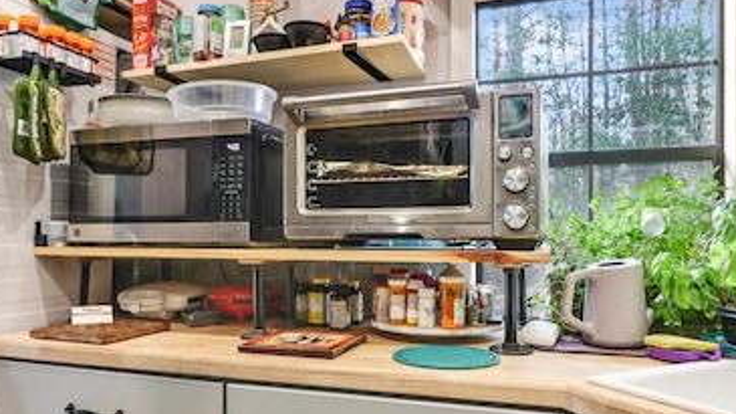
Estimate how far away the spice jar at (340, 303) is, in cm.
164.3
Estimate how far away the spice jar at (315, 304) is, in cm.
169.7
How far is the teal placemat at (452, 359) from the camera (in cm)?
125.9
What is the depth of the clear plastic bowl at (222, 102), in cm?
180.1
